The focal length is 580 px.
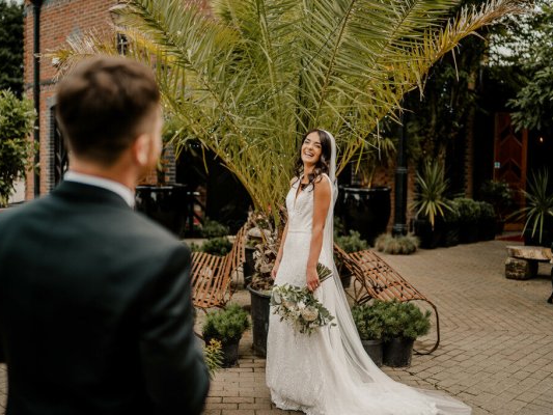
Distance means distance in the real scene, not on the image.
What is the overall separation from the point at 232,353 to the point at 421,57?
3.09 meters

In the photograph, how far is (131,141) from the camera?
1.36 meters

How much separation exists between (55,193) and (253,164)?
409 centimetres

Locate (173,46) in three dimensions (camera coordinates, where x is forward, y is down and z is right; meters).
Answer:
(4.81, -1.34, -0.85)

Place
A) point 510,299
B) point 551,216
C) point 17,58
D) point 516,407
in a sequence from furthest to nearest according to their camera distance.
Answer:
point 17,58 > point 551,216 > point 510,299 > point 516,407

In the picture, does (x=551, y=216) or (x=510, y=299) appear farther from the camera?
(x=551, y=216)

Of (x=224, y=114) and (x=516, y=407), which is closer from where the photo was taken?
(x=516, y=407)

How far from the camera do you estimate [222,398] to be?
4.35 meters

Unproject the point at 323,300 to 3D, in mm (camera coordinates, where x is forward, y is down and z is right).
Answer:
(4430, 705, 354)

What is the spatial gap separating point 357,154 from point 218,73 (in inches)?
290

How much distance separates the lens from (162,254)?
126cm

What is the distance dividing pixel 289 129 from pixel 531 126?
240 inches

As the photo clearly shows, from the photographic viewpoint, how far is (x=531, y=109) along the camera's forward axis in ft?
31.7

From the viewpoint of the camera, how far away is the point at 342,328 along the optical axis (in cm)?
470

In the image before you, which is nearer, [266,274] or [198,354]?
[198,354]

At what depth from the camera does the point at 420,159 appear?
1354 centimetres

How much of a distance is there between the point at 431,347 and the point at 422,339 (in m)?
0.25

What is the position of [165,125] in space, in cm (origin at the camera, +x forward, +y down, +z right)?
(830, -118, -159)

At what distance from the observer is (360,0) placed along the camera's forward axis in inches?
174

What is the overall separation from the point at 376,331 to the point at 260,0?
292 cm

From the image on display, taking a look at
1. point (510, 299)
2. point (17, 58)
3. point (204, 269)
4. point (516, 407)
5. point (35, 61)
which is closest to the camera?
point (516, 407)

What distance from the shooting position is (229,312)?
5.02 meters

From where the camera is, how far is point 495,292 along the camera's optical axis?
8.31 meters
